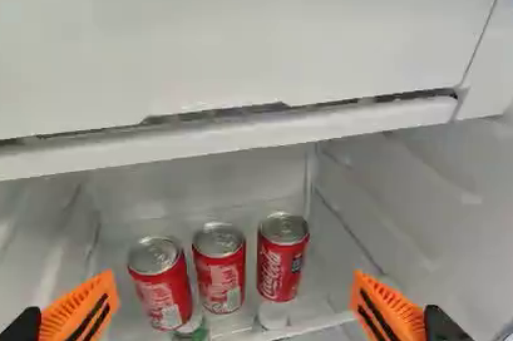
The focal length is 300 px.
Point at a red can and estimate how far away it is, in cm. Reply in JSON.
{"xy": [281, 231], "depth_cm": 32.3}
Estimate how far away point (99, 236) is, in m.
0.478
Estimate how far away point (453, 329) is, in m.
0.121
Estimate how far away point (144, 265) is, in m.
0.295
